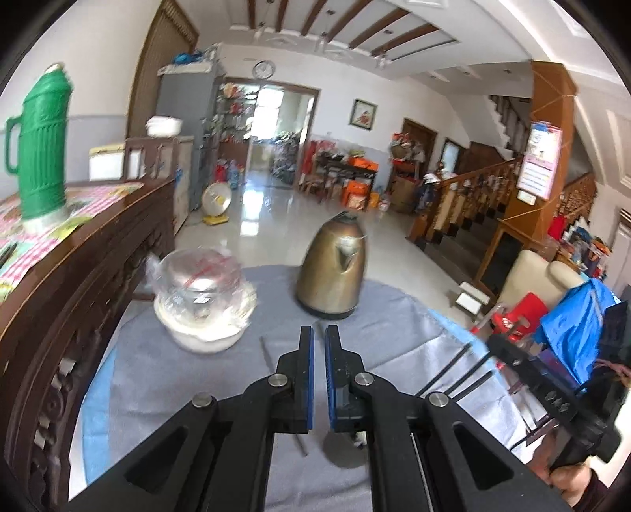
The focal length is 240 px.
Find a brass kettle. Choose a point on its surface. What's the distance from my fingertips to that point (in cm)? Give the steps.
Where the fingertips would meet: at (314, 333), depth ≈ 13.1 cm
Brass kettle: at (333, 272), depth ≈ 49.1 cm
Forward = object depth - fingertip depth = 49.1 - 13.1 = 36.0 cm
Right of the fingertips ≈ 3.8 cm
Down from the fingertips ≈ -3.2 cm
Distance = sqrt(forward^2 + right^2 + down^2) = sqrt(36.0^2 + 3.8^2 + (-3.2)^2) = 36.3 cm
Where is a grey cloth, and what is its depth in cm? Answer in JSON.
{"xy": [394, 327], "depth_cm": 56.3}
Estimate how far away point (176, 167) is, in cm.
113.9
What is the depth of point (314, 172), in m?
4.07
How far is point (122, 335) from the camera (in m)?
0.34
